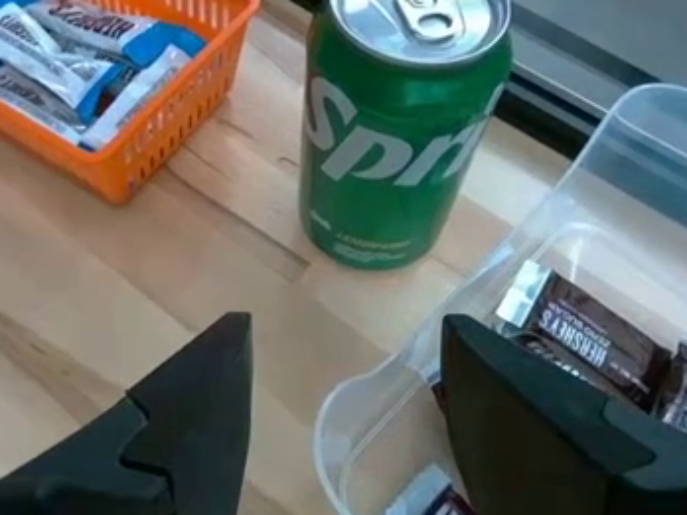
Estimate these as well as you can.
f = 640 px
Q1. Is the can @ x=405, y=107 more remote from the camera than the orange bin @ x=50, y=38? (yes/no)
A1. No

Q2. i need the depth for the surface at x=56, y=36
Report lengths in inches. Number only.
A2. 12.2

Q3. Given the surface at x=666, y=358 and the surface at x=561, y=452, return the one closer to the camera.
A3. surface at x=561, y=452

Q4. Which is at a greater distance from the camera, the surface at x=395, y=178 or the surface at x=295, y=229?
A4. surface at x=295, y=229

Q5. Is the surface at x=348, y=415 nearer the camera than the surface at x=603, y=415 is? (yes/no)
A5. No

